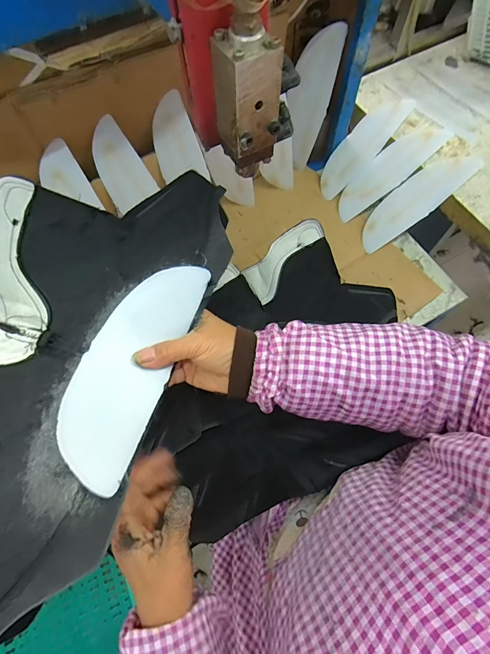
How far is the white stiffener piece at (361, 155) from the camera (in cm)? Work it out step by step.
Edges: (411, 100), (324, 198)
Real size ≈ 25.1 cm
Size in pixels = √((411 − 324)² + (198 − 100)²) = 131 px
Focal length ≈ 340 px
Distance = focal length × real size / size in pixels = 340 × 25.1 / 131 = 65.1 cm
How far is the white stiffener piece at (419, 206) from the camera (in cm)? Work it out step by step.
Edges: (362, 243), (476, 156)
Real size ≈ 25.1 cm
Size in pixels = √((476 − 362)² + (243 − 156)²) = 143 px
Distance = focal length × real size / size in pixels = 340 × 25.1 / 143 = 59.7 cm
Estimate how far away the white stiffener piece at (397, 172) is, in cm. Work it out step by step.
Edges: (341, 220), (443, 130)
Real size ≈ 24.9 cm
Size in pixels = √((443 − 341)² + (220 − 130)²) = 136 px
Distance = focal length × real size / size in pixels = 340 × 24.9 / 136 = 62.2 cm
